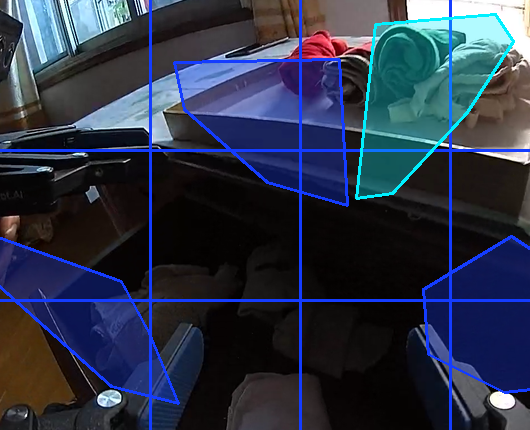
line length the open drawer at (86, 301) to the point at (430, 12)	9 feet
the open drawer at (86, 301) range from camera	1 foot
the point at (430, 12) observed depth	7 feet
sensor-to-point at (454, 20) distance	7 feet
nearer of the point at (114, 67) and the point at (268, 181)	the point at (268, 181)
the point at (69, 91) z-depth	5 feet
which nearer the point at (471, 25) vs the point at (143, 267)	the point at (143, 267)
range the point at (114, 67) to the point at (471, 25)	8 feet
